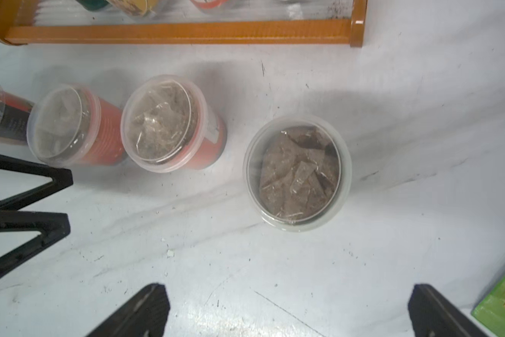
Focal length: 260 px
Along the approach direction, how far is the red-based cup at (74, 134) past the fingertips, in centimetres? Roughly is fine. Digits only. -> 16
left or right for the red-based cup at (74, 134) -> left
